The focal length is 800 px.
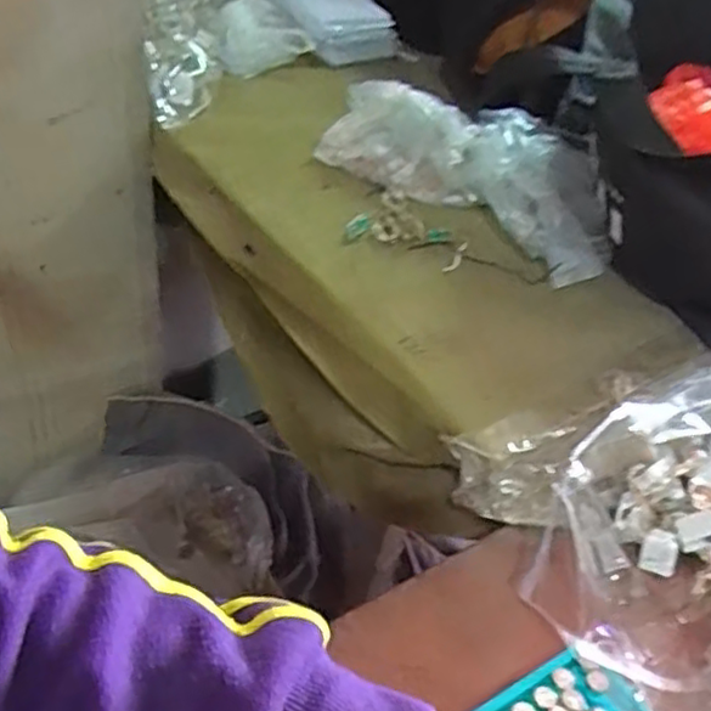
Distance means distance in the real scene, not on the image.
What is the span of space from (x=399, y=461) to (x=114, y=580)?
1.071 ft

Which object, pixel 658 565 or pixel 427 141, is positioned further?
pixel 427 141

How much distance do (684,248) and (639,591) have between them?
26.1cm

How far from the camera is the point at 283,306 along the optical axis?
0.615 m

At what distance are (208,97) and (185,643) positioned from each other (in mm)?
682

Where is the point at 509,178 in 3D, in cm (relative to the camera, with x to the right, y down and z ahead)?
(13.1, -14.8, 68.2)

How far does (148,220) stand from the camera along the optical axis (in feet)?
2.781

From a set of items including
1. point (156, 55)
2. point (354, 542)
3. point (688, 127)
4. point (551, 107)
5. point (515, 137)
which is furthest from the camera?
point (354, 542)

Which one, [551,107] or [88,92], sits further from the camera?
[551,107]

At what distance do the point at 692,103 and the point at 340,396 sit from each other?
0.338 meters

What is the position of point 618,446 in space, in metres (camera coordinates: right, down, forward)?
(0.169, 0.060, 0.510)

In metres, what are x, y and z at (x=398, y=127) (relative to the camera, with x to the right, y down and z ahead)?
(0.040, -0.209, 0.750)

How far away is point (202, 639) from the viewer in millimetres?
280

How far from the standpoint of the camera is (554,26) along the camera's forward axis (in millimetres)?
846

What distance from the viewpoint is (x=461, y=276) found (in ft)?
2.126

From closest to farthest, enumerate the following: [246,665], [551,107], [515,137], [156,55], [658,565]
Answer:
[246,665]
[658,565]
[515,137]
[156,55]
[551,107]

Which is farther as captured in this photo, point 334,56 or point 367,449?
point 334,56

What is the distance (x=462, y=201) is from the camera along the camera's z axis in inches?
29.42

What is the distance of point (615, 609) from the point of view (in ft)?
1.595

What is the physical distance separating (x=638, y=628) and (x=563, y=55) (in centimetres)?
41.7

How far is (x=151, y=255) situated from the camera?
0.864 meters

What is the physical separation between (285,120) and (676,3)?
1.252 feet

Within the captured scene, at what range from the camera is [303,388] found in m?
0.668
